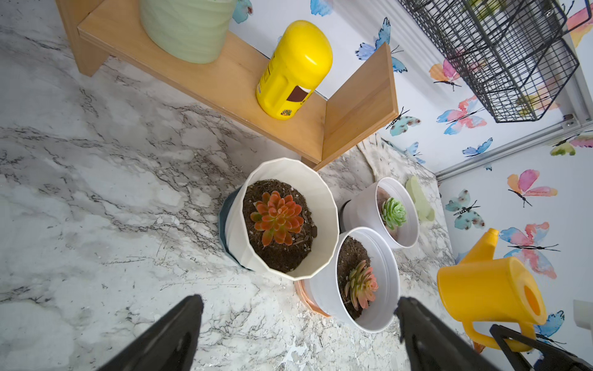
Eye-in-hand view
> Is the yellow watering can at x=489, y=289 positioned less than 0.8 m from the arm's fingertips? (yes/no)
yes
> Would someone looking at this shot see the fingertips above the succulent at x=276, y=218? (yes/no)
No.
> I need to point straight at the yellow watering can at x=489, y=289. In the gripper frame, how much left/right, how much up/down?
Move the gripper 29.5 cm right and 18.7 cm down.
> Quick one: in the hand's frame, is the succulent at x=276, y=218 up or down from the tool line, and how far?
The gripper's vertical error to the succulent at x=276, y=218, expressed in its own frame, is 5.5 cm down.
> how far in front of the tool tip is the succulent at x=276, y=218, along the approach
About 14.6 cm.
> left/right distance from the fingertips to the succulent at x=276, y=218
Should be 2.7 cm left.
